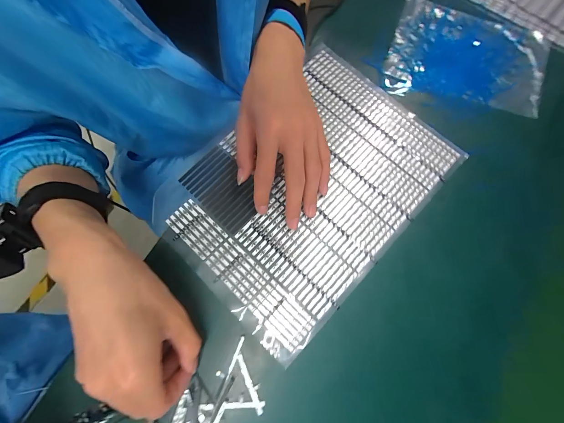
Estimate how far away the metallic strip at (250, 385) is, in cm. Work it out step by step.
Edges: (237, 357), (263, 412)
Actual span ~ 5.7 cm
Apparent span = sqrt((263 - 237)**2 + (412 - 357)**2) = 61 px
Focal length ~ 260 px
Distance = focal length * actual span / apparent span = 260 * 5.7 / 61 = 24.3 cm
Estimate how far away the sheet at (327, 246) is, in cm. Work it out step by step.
Edges: (386, 93), (215, 294)
Actual span ~ 29.7 cm
Apparent span = sqrt((386 - 215)**2 + (294 - 93)**2) = 264 px
Distance = focal length * actual span / apparent span = 260 * 29.7 / 264 = 29.2 cm
